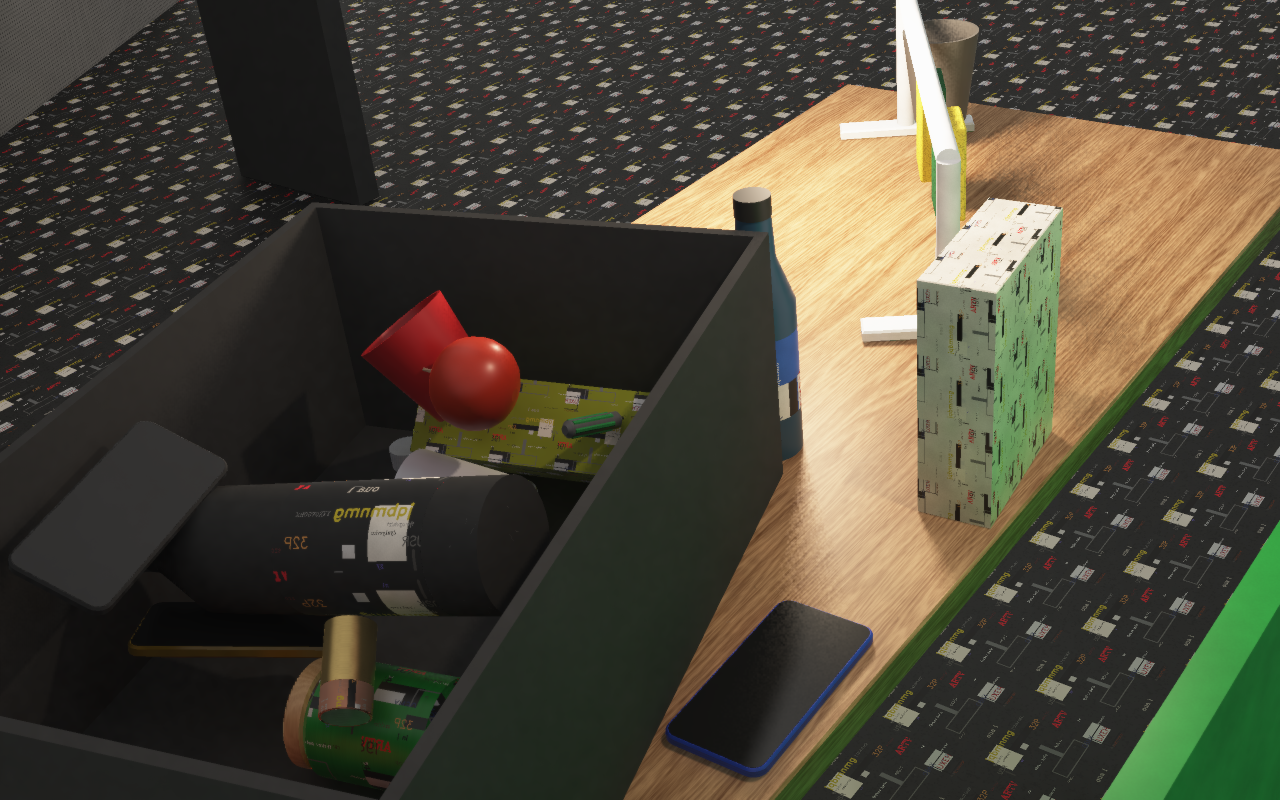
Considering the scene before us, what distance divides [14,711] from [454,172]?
10.333 feet

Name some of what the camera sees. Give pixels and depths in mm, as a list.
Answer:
- screwdriver [591,424]: 1118 mm
- box [986,359]: 1082 mm

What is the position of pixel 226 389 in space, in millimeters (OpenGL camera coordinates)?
(-321, 8, -1173)

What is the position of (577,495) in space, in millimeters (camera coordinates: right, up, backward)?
(-52, -79, -1246)

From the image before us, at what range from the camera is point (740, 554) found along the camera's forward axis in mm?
1153

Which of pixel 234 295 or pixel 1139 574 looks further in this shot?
pixel 1139 574

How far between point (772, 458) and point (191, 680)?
47.4 centimetres

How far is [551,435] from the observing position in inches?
45.74

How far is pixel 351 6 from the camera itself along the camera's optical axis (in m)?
5.49

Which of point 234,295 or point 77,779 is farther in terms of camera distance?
point 234,295

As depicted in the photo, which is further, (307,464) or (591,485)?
(307,464)

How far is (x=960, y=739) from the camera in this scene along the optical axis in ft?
6.85

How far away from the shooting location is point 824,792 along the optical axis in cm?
202.9

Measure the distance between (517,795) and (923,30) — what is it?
1074 mm

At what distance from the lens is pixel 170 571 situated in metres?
1.02

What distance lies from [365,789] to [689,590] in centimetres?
25.2

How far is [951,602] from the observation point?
3.626ft

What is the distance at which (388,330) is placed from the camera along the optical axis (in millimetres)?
1182
